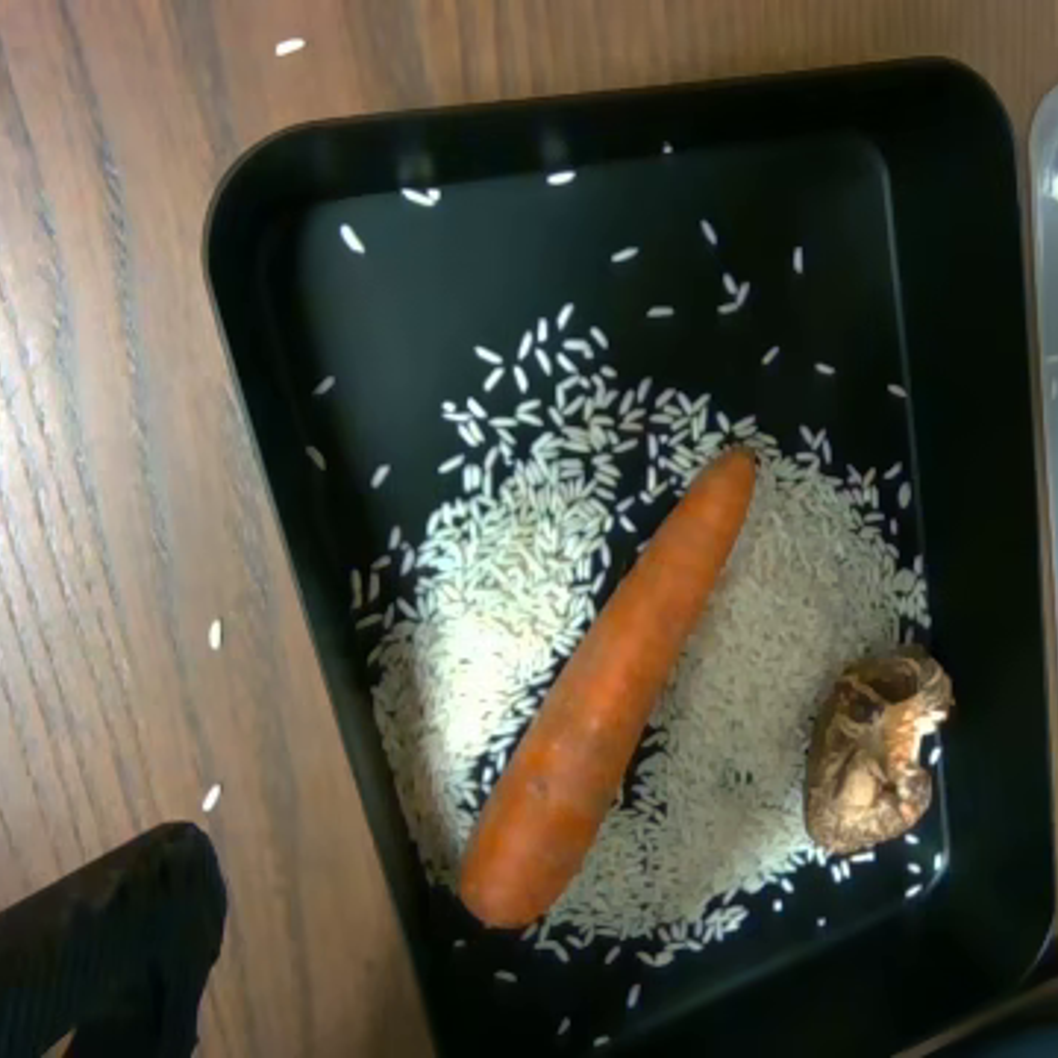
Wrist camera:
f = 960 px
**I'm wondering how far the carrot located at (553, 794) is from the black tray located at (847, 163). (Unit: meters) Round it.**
Around 0.18 m.

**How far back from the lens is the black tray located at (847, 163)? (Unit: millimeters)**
Around 258 mm.

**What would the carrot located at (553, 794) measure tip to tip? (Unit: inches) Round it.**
Around 5 in.

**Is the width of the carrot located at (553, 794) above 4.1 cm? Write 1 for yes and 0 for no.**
0

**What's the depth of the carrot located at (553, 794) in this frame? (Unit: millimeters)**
Around 234 mm.

